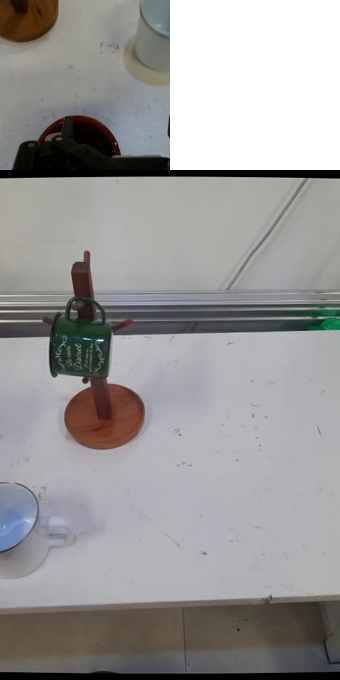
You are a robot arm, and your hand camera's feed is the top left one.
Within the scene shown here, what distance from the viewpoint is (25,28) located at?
0.404 meters

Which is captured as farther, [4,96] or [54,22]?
[54,22]

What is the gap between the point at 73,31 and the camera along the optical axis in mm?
410

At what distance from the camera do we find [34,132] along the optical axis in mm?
340

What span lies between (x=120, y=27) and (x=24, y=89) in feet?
0.686

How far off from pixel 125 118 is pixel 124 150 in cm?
4.9

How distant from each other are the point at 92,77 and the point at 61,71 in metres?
0.057

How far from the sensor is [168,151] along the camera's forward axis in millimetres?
309

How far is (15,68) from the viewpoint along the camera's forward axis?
391mm

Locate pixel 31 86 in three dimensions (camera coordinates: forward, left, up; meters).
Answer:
(0.373, 0.094, -0.003)

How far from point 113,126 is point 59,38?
0.193 meters

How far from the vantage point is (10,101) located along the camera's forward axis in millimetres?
366

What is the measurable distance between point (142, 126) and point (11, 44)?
284mm

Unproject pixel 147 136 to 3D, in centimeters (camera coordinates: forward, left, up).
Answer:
(32.0, -9.2, -7.7)

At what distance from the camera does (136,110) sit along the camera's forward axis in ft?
1.107

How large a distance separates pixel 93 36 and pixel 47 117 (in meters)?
0.171

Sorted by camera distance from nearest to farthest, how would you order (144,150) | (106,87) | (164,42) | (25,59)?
(164,42) < (144,150) < (106,87) < (25,59)

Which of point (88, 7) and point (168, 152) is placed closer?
point (168, 152)

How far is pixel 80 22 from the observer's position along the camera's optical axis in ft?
1.365

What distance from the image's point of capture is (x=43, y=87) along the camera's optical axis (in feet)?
1.213

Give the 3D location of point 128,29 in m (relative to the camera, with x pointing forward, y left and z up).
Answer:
(0.398, -0.080, 0.103)

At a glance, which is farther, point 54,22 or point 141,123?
point 54,22

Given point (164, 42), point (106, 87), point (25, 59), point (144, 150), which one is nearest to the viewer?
point (164, 42)
